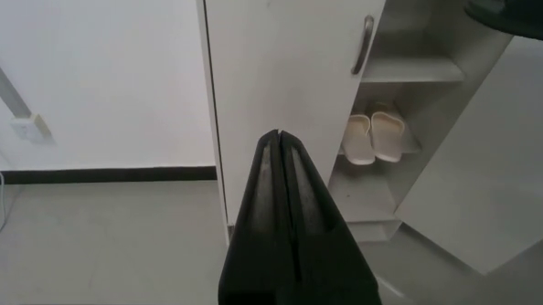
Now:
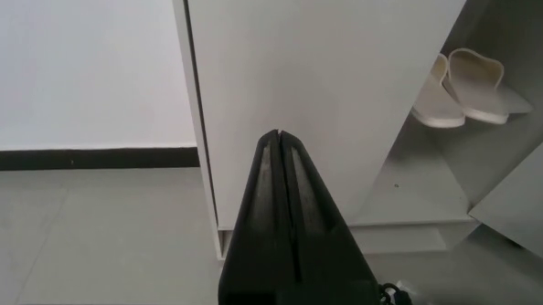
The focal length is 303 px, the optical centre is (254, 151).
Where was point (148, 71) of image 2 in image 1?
[181, 119]
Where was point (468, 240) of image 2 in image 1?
[401, 233]
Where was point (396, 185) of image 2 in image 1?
[348, 195]
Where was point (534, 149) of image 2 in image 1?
[420, 176]
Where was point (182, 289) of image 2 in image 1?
[205, 264]
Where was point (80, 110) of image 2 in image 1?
[132, 143]
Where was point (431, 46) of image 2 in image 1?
[340, 133]
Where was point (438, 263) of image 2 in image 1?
[379, 247]
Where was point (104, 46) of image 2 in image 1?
[154, 104]
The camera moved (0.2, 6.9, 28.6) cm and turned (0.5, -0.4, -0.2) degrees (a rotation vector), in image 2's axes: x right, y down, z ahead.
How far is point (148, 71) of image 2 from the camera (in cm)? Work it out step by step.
In image 1: (181, 119)
Lens distortion: small
Corrected for the turn = (181, 119) rotated by (-0.5, 0.4, 0.2) degrees = (183, 121)
Parallax in y = 121 - 71 = 50 px
Pixels from centre = 121 - 151 = -30 px
Depth = (focal length · move down - pixels from centre · move ahead) / parallax = (303 · 6.9 - (-30) · 28.6) / 50 = (2090.7 - (-858)) / 50 = 2948.7 / 50 = 59.0 cm
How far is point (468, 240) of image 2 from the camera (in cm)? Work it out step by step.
In image 1: (401, 233)
Lens distortion: small
Corrected for the turn = (401, 233) rotated by (-0.5, 0.4, 0.2) degrees = (404, 237)
Parallax in x = 404 - 468 = -64 px
Pixels from centre = 404 - 254 = 150 px
Depth = (focal length · move right - pixels from centre · move ahead) / parallax = (303 · 0.2 - 150 · 28.6) / (-64) = (60.6 - 4290) / (-64) = -4229.4 / (-64) = 66.1 cm
